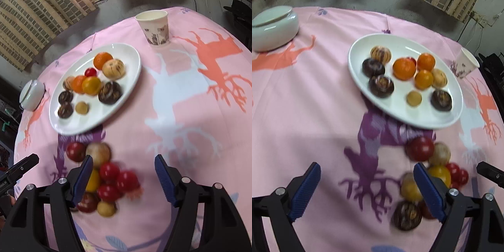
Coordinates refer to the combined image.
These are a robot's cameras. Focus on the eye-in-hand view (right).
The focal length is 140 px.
From the pale lidded ceramic bowl located at (x=273, y=31) to the spot at (x=402, y=32) it is 37 cm.
The paper cup located at (x=467, y=62) appears at a camera distance of 28 cm.
The pale lidded ceramic bowl located at (x=273, y=31) lies at roughly 18 cm from the camera.
The 3D distance between the spot at (x=448, y=57) and the paper cup located at (x=467, y=62) comes to 12 cm.
The distance from the camera to the spot at (x=402, y=32) is 37 cm.
The distance between the lens and the spot at (x=395, y=138) is 21 cm.
